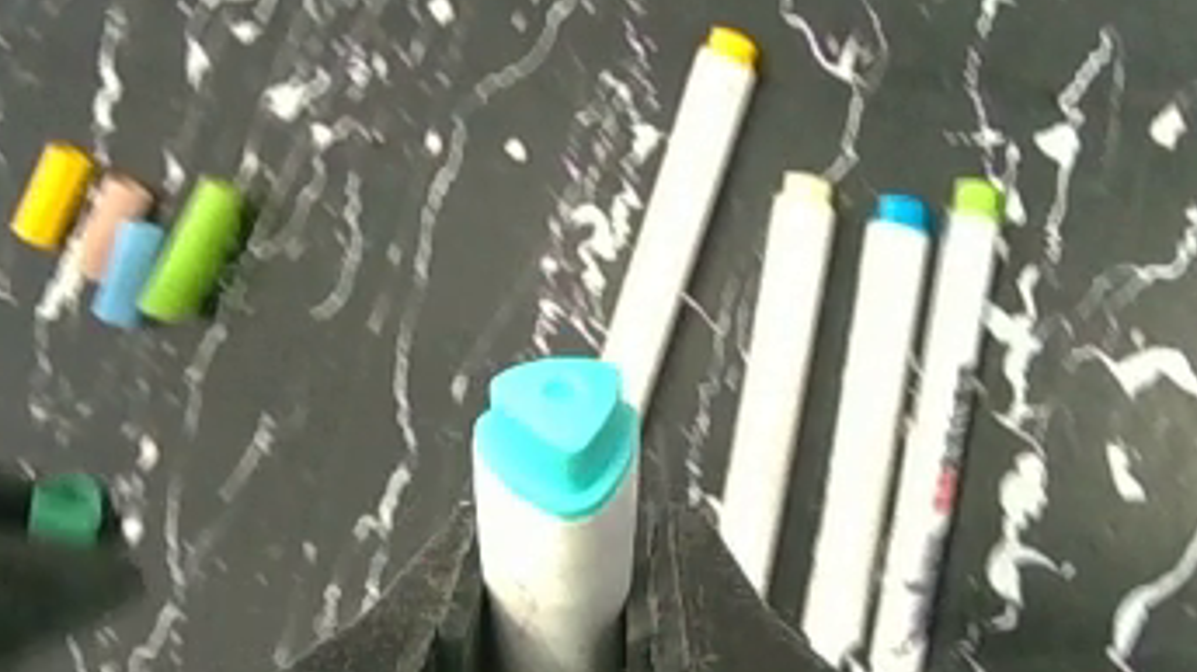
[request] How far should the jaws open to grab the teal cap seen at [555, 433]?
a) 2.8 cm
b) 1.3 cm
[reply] b
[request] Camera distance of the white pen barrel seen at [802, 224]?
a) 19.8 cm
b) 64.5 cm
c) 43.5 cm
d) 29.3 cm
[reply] d
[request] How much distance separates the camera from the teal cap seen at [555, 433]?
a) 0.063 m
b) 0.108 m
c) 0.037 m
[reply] b
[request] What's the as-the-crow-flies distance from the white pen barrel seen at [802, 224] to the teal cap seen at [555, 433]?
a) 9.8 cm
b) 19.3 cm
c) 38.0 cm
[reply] b
